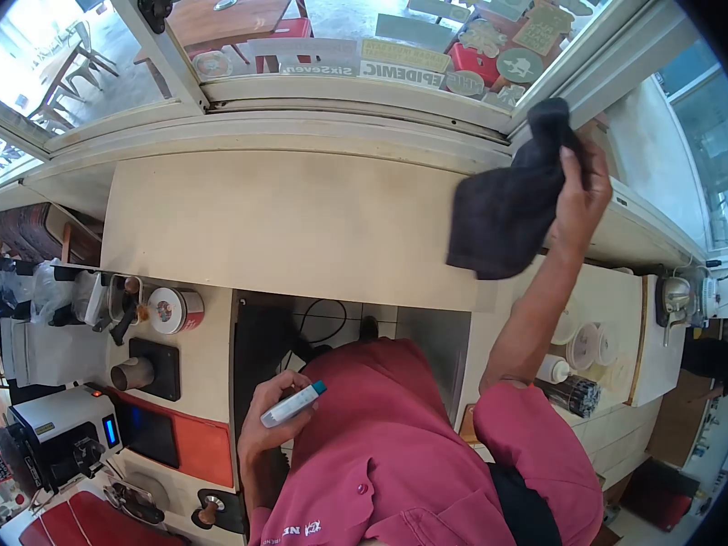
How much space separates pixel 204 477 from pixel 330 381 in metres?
0.465

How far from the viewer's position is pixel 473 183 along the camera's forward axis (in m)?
0.382

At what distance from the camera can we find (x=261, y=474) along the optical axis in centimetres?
30.8

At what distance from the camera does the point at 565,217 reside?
0.231 metres

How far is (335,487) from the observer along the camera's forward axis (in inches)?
8.88

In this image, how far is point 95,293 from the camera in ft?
1.177

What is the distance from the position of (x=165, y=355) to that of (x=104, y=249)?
27.9cm

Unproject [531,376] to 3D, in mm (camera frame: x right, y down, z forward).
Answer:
(246, 148, 336)

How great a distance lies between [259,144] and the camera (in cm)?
43.6

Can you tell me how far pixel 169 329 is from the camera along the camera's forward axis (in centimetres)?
42.9

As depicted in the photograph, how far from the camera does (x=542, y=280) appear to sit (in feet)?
0.981

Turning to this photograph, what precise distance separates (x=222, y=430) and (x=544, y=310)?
2.185 feet

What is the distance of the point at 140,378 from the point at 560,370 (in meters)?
0.883

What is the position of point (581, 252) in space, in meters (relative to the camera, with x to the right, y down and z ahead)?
(0.234, -0.023, 0.235)

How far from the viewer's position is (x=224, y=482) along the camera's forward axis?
0.492 metres

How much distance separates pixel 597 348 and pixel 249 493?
0.795 metres

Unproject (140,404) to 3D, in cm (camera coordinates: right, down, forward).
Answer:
(-54.5, 32.5, 47.2)
